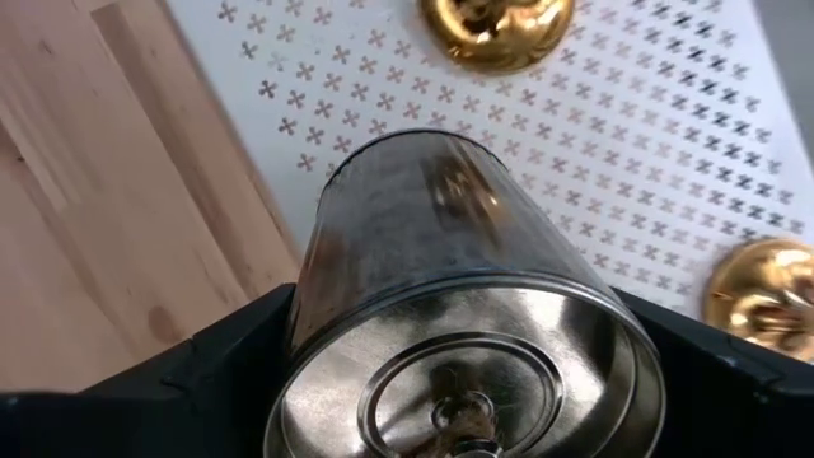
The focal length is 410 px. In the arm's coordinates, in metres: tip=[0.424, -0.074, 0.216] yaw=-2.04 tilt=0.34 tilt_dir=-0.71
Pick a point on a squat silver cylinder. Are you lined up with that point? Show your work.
Squat silver cylinder: pixel (455, 312)
Going straight down, the gripper lands at: (455, 300)
Gap right in the image ≈ -0.006 m
Gap up in the image ≈ 0.005 m (as if seen from straight overhead; perspective puts the point's pixel below the landing spot)
Image right, in the arm's axes = (cos(yaw), sin(yaw)) = (cos(-2.04), sin(-2.04)) = (-0.452, -0.892)
Image up, in the arm's axes = (-sin(yaw), cos(yaw)) = (0.892, -0.452)
Move = gap right * image right + gap up * image up = -0.006 * (-0.452, -0.892) + 0.005 * (0.892, -0.452) = (0.007, 0.003) m
Goal = tip + move = (0.424, -0.074) + (0.007, 0.003) = (0.431, -0.071) m
Length of the move = sqrt(0.007^2 + 0.003^2) = 0.008 m
Lined up (within 0.02 m)? 0.008 < 0.02, so yes
